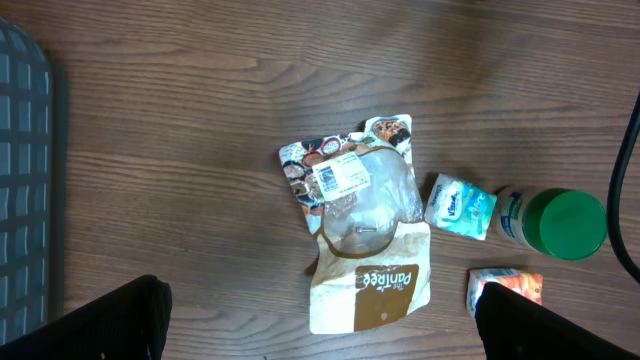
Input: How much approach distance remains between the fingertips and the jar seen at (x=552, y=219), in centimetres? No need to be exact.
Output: 18 centimetres
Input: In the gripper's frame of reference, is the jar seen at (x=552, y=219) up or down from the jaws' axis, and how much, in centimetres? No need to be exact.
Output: 9 centimetres down
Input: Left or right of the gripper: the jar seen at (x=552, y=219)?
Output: right
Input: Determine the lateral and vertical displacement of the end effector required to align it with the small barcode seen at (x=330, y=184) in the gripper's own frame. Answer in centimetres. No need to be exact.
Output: 1 centimetre right and 7 centimetres down
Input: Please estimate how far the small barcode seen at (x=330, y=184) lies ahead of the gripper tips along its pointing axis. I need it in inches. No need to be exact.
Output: 8 inches
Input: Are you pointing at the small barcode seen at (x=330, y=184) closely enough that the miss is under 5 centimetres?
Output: no
